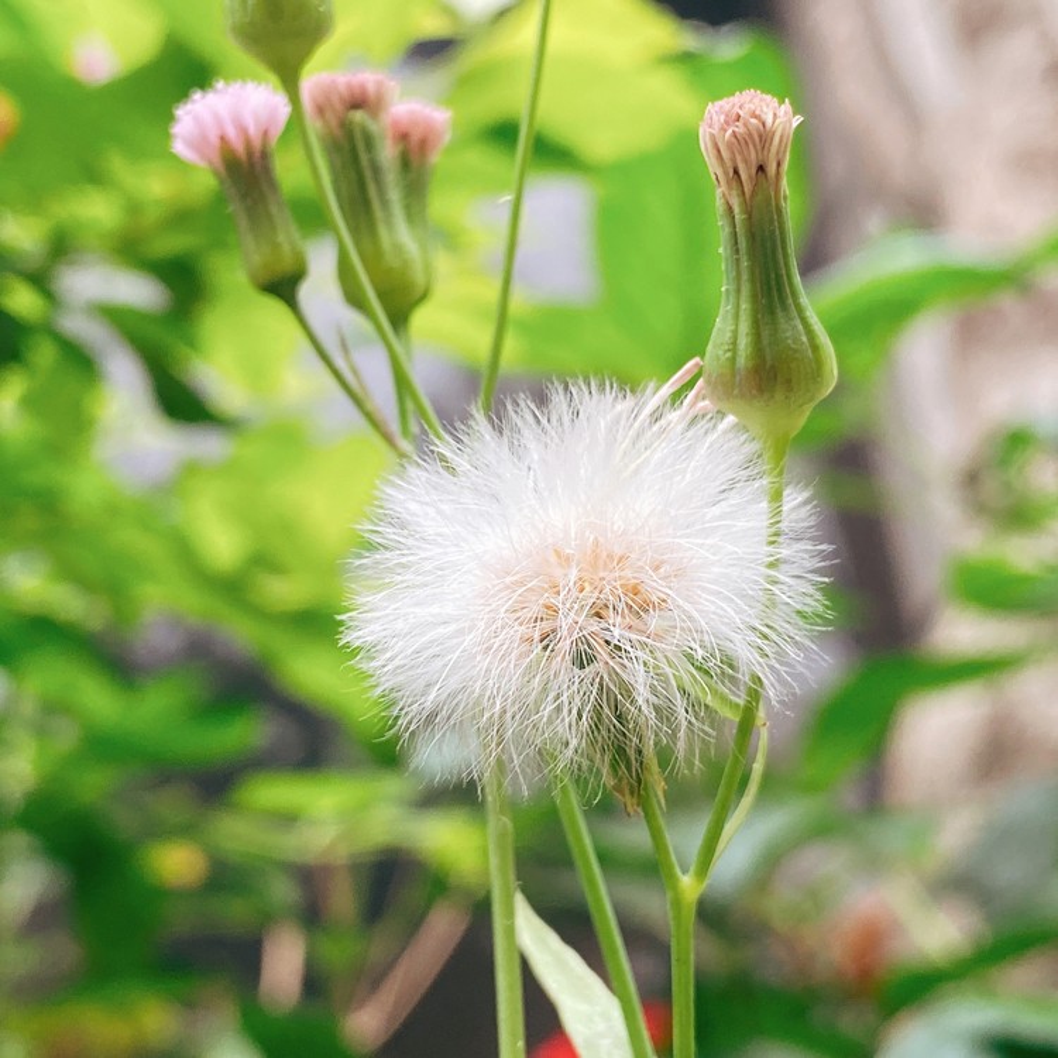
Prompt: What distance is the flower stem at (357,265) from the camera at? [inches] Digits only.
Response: 2.9

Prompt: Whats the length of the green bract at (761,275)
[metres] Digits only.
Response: 0.013

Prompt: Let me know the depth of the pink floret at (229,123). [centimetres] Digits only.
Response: 7.6

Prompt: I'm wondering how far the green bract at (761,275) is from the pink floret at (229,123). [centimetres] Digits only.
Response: 2.5

